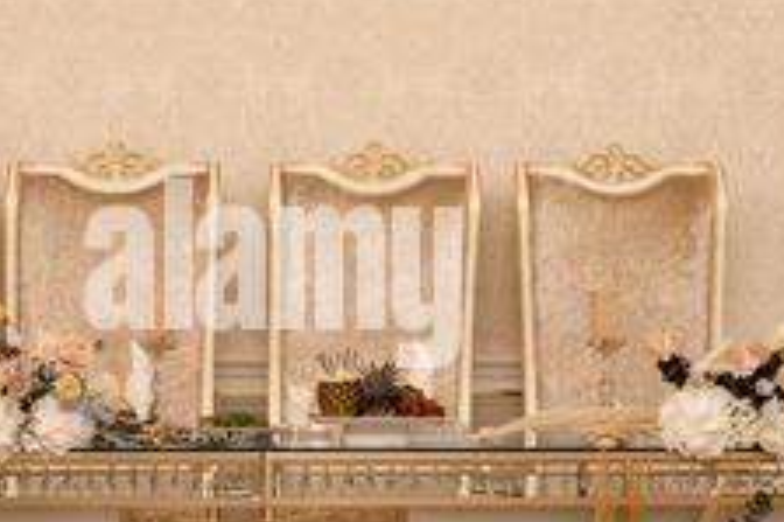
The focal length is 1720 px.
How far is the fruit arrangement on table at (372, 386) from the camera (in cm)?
426.2
